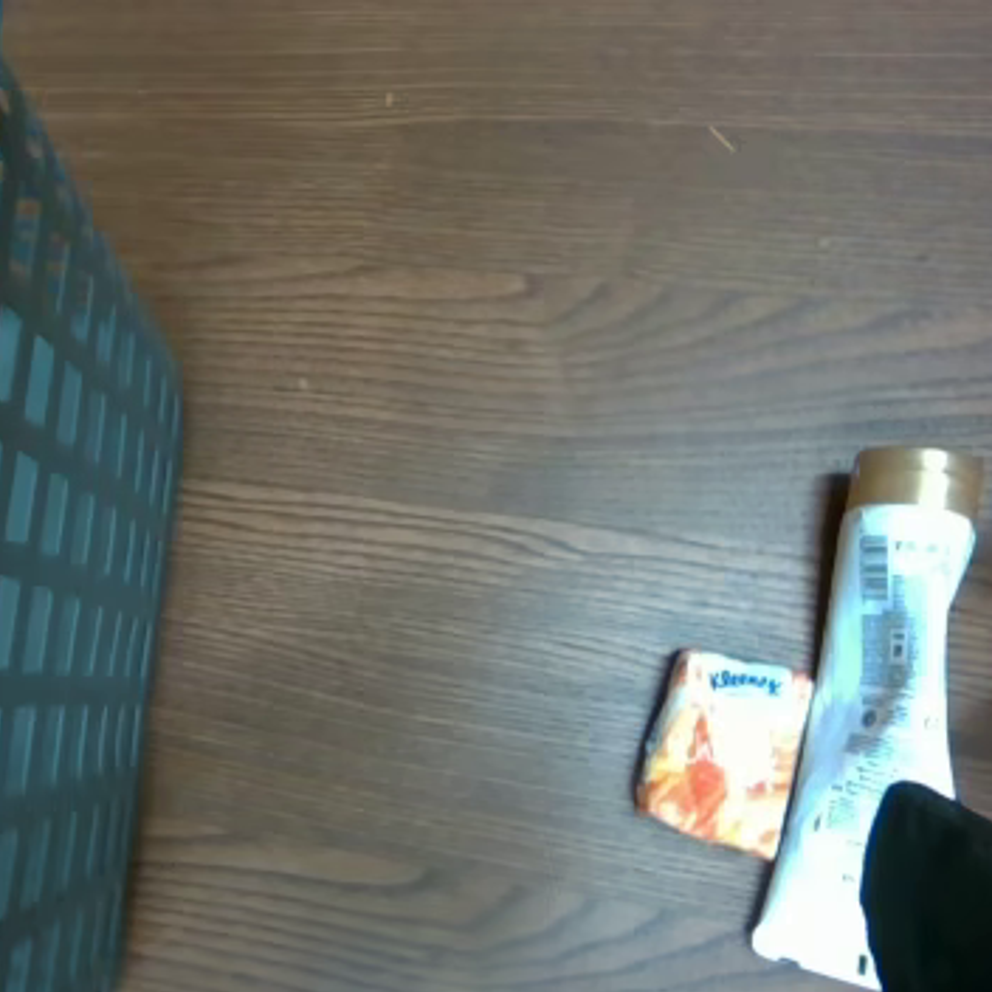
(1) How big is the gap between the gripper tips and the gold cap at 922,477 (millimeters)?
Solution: I'd put it at 346 millimeters.
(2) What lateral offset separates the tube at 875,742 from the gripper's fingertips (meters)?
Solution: Best guess: 0.196 meters to the right.
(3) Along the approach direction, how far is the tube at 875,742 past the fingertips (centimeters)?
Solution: 20.6 centimeters in the pointing direction.
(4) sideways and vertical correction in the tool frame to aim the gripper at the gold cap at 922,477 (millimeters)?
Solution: You'd move 219 millimeters to the right and 74 millimeters down.
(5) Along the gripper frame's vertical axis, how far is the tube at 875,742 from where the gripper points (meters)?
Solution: The TCP, moving up or down in gripper coordinates to center on the tube at 875,742, needs to go 0.163 meters down.
